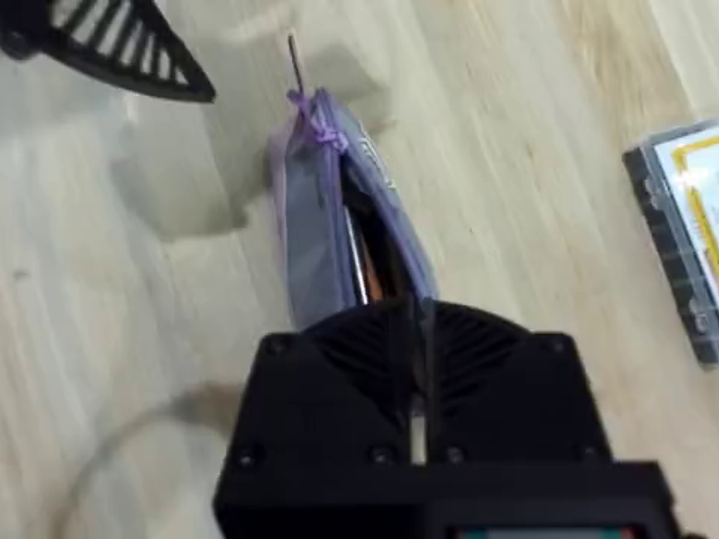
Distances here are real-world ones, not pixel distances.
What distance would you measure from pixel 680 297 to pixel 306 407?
409 mm

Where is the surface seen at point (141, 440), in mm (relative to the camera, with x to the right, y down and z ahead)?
(-135, 107, 358)

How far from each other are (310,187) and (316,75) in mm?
137

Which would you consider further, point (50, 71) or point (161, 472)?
point (50, 71)

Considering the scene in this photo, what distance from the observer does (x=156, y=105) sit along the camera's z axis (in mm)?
394

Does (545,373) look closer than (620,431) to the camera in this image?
Yes

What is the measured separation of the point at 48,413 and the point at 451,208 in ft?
0.98

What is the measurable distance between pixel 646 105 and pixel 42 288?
19.24 inches

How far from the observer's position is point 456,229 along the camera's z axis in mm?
416

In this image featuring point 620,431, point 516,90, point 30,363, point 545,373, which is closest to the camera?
point 545,373

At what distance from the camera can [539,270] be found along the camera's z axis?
1.386 feet

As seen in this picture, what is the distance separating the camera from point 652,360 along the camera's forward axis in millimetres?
428

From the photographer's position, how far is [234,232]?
38.8cm

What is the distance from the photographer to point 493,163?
430 millimetres

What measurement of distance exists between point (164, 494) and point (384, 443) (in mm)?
284

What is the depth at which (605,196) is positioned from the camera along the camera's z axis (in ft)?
1.45

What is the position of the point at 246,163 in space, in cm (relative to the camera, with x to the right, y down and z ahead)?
(-7.9, -7.5, 39.8)

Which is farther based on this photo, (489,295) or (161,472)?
(489,295)

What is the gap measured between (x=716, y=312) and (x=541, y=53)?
0.842ft

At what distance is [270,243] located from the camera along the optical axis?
39.2 centimetres

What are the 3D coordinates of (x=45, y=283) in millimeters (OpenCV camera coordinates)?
(-195, 9, 364)

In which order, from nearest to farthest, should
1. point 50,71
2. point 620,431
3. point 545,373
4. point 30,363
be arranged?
point 545,373
point 30,363
point 50,71
point 620,431

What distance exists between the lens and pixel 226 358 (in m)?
0.37
